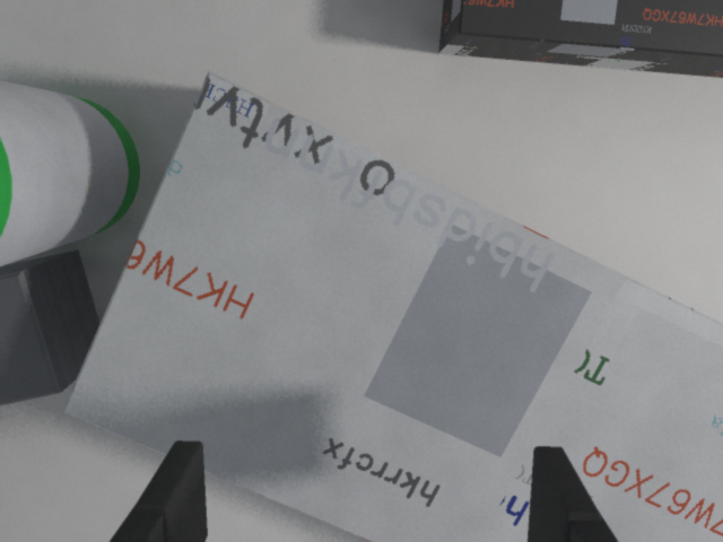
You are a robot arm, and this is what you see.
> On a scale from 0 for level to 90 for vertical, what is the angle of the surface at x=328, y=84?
about 0°
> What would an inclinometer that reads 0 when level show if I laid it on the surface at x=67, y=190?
about 90°
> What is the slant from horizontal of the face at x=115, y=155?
about 90°
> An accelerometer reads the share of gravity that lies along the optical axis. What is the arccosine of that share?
about 11°
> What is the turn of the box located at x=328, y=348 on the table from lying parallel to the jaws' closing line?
about 25°
